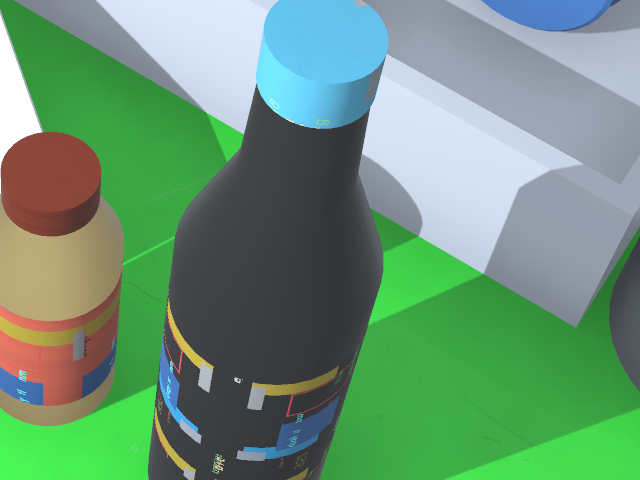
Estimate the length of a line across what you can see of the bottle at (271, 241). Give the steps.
Physical size: about 5.8 cm
Endpoints: (177, 230), (383, 255)
Apparent size = sqrt((383 - 177)^2 + (255 - 230)^2) = 208 px
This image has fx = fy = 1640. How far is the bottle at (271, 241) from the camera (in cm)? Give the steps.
Distance from the camera = focal length * physical size / apparent size = 1640 * 5.8 / 208 = 45.7 cm
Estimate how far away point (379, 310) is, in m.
0.624
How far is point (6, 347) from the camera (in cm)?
53.9
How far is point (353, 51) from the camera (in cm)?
38.7
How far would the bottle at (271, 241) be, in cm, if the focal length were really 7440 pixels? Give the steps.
Distance from the camera = focal length * physical size / apparent size = 7440 * 5.8 / 208 = 207.5 cm
